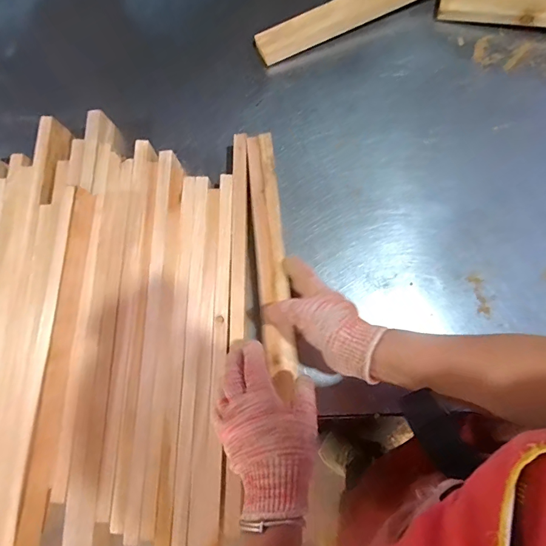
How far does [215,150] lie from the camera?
642mm

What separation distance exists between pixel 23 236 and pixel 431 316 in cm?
59.7

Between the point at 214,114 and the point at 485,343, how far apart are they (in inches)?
20.70

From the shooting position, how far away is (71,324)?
1.699ft

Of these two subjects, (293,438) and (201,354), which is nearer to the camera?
(293,438)

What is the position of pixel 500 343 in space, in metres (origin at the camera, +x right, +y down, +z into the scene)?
(0.213, 0.066, 0.372)

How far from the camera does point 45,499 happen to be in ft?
1.616

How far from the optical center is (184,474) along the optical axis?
50.3cm

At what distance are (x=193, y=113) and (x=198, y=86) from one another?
0.052 metres

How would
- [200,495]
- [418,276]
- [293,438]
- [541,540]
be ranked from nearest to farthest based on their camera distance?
[541,540]
[293,438]
[200,495]
[418,276]

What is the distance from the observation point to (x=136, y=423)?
51.4cm

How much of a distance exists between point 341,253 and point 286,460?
1.060 ft

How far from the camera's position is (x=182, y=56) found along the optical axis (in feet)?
2.228

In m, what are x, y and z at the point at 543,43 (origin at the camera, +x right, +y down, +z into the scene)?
(0.456, -0.386, 0.670)

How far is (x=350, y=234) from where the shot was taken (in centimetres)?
61.3

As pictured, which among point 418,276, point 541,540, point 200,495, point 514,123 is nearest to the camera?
point 541,540

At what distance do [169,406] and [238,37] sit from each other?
24.27 inches

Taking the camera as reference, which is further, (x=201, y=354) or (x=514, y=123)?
(x=514, y=123)

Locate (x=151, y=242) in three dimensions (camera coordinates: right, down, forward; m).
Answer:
(-0.169, -0.043, 0.555)

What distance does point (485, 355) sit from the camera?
0.365 meters

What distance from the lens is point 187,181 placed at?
575 millimetres

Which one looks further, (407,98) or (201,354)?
(407,98)

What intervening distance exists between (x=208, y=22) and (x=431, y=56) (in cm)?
38.8
